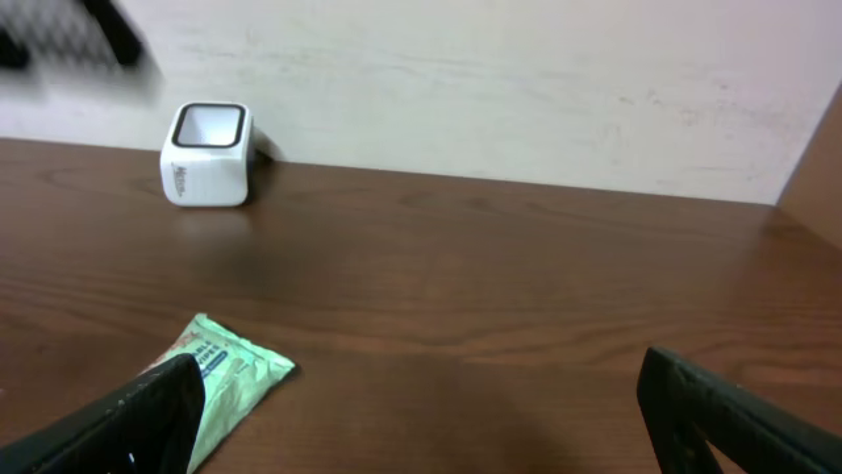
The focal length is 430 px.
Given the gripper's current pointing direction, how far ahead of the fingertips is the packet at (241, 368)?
approximately 0.129 m

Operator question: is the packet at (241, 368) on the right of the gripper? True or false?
false

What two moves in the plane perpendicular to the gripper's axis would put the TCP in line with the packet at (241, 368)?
left by 0.108 m and down by 0.110 m

